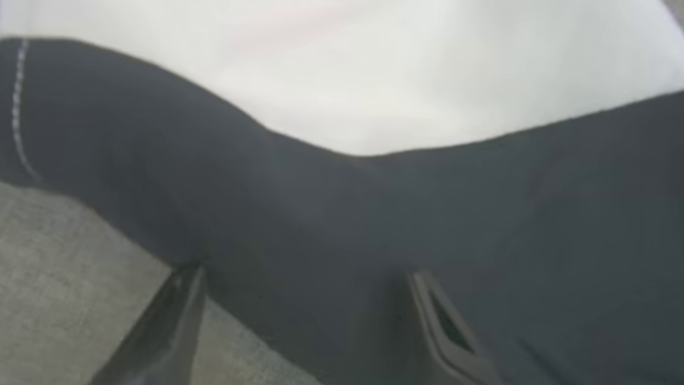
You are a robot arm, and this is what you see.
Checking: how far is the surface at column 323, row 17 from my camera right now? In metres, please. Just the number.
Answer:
0.123
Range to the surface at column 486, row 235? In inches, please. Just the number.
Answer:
4.9
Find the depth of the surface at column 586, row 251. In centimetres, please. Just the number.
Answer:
13.2
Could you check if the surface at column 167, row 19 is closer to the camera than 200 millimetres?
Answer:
yep
